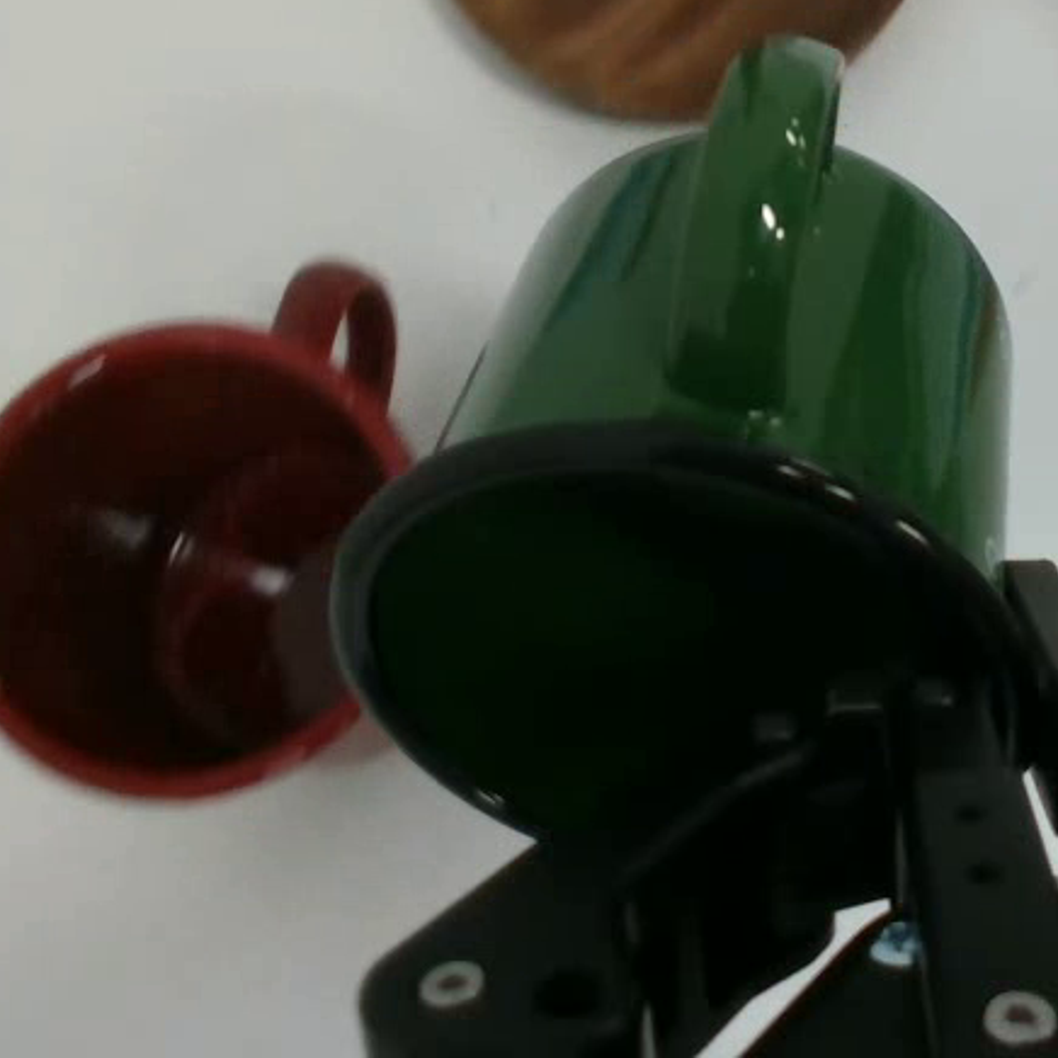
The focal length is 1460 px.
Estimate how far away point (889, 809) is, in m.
0.15
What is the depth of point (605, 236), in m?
0.19
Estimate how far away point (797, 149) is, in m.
0.16
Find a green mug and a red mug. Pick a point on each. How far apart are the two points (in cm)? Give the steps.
Green mug: at (748, 353), depth ≈ 15.3 cm
Red mug: at (151, 561), depth ≈ 36.9 cm
Gap across the image ≈ 15.3 cm
Depth gap = 36.9 − 15.3 = 21.6 cm
Total distance = √(gap across the image² + depth gap²) = √(15.3² + 21.6²) = 26.5 cm
